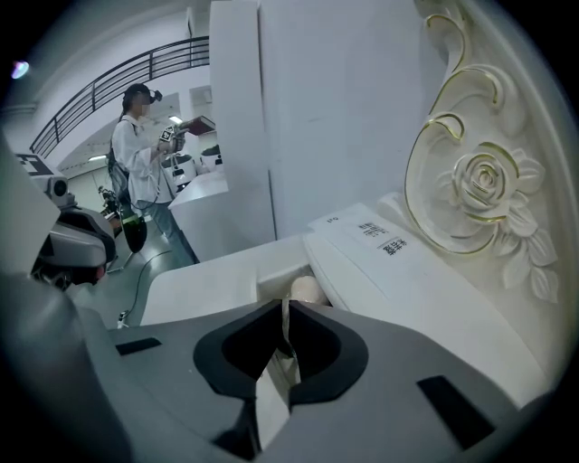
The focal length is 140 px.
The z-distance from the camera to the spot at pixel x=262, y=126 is 58.5 cm.
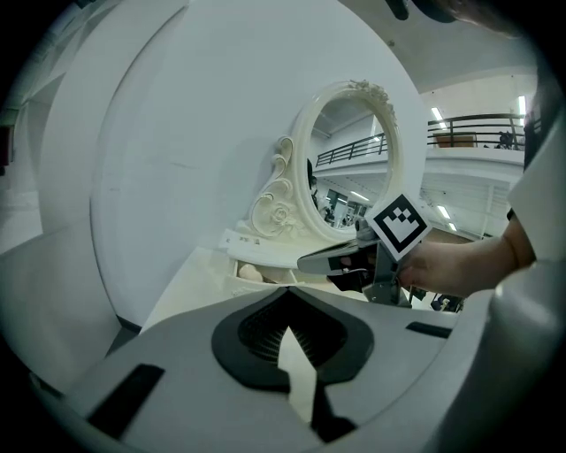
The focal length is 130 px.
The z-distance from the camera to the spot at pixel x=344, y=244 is 20.8 cm.
